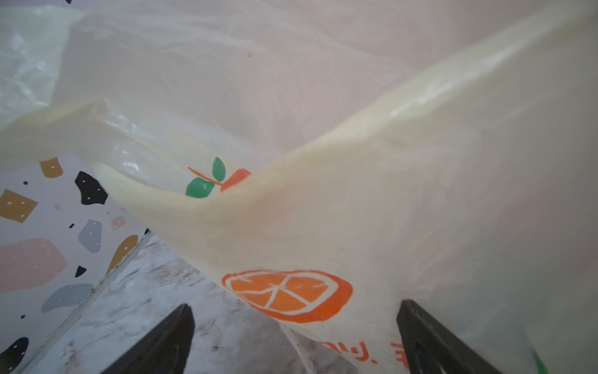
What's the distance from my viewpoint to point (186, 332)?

8.5 cm

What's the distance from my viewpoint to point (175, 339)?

7.8 cm

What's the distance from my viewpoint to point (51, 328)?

23.2 cm

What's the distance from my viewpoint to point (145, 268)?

23.8 cm

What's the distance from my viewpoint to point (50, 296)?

23.1 cm

